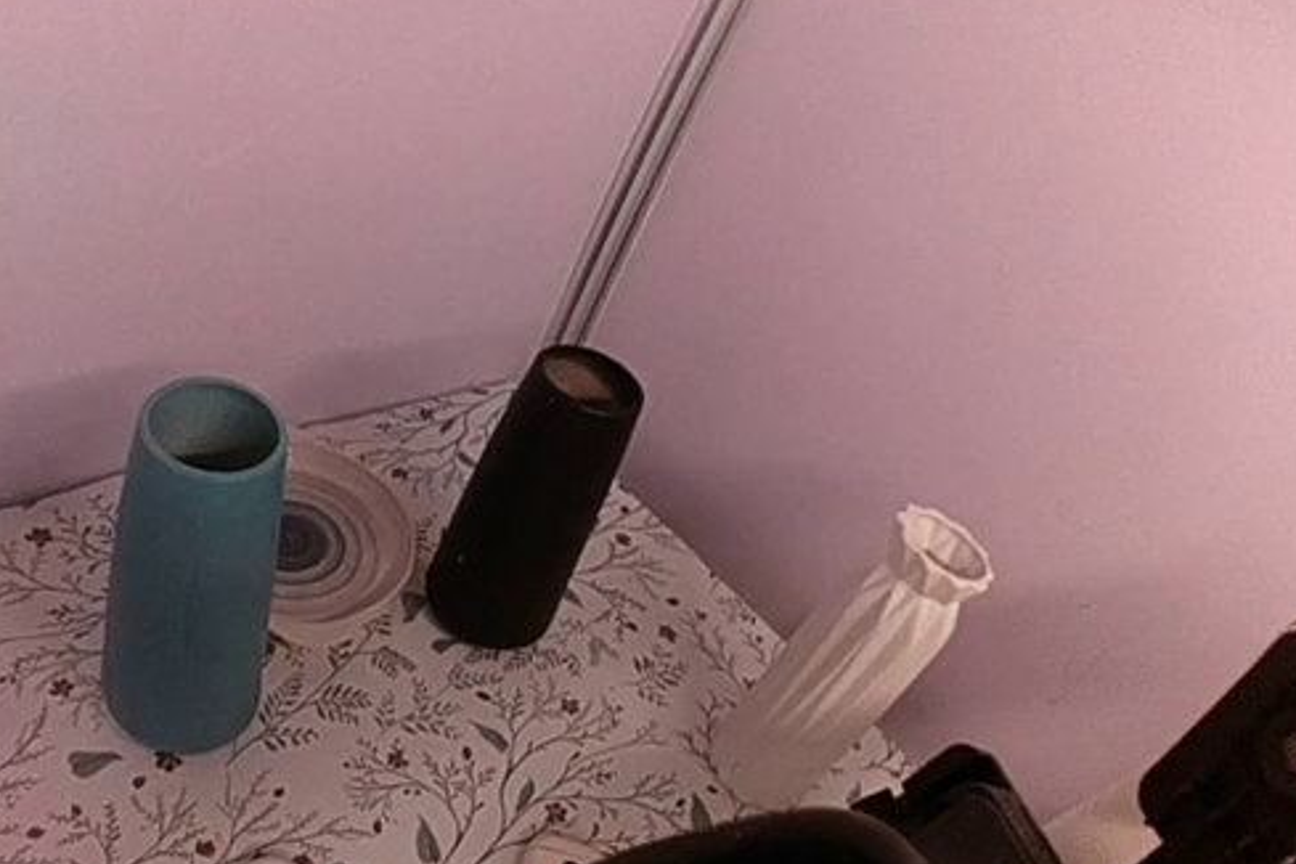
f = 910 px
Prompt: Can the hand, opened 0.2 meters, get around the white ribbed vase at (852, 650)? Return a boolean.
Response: true

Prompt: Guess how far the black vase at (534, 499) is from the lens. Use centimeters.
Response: 55.4 centimeters

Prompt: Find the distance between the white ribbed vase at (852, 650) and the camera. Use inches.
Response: 21.2 inches

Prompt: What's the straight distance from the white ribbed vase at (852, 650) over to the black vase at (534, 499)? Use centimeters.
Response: 21.6 centimeters

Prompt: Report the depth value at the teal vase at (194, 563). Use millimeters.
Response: 374 millimeters

